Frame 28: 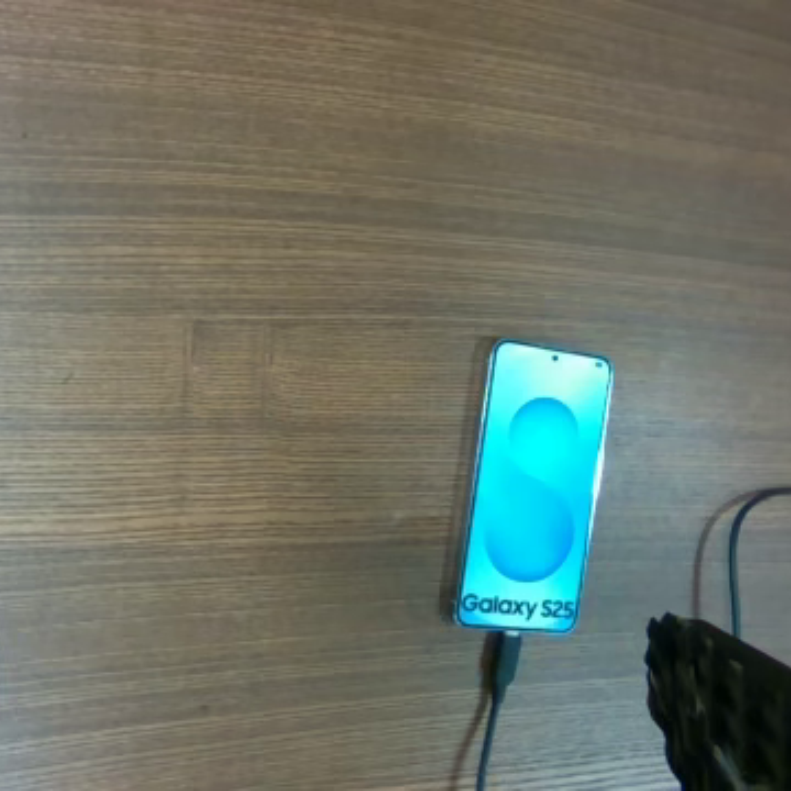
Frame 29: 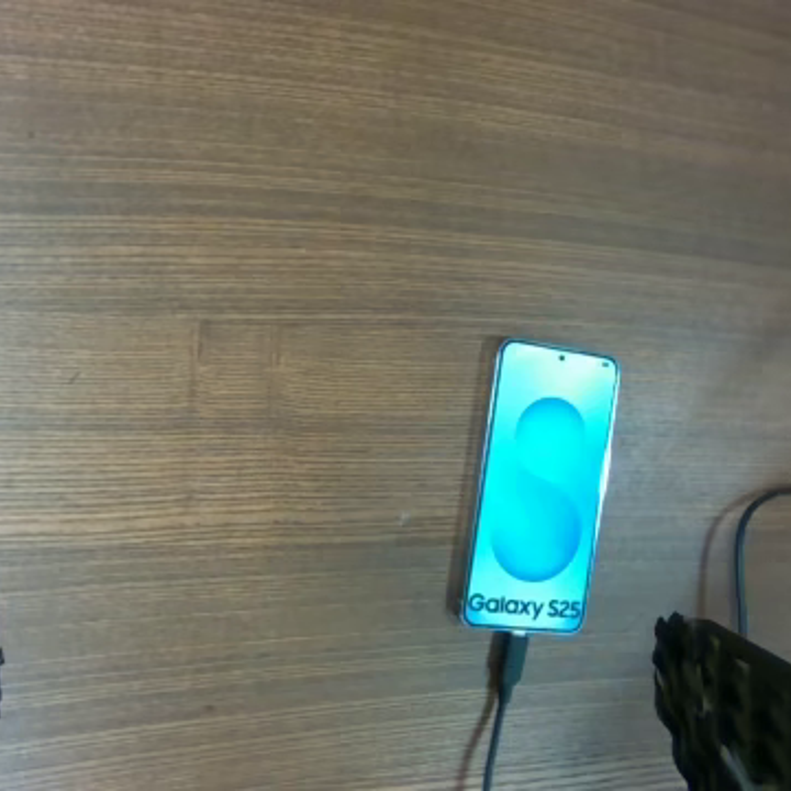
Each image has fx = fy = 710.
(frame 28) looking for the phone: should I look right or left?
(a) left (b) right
(b) right
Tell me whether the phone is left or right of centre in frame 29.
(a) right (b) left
(a) right
